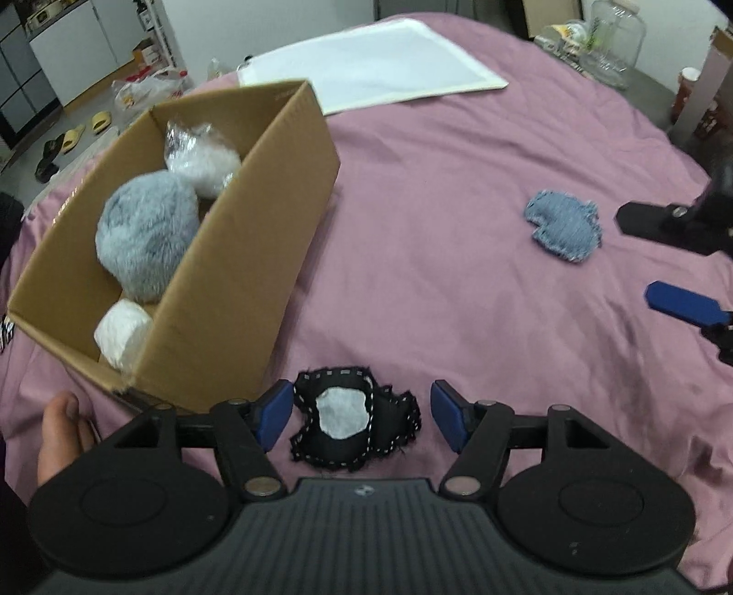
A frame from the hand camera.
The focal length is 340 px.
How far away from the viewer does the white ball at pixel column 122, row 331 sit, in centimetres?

Maybe 17.4 centimetres.

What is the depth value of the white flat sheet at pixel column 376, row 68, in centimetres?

Somewhere near 34.9 centimetres.

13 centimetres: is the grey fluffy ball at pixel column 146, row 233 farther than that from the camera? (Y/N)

Y.

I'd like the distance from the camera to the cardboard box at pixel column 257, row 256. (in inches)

About 6.2 inches.

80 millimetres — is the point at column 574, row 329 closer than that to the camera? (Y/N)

N.

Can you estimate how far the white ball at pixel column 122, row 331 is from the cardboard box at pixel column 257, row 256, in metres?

Around 0.108 metres.

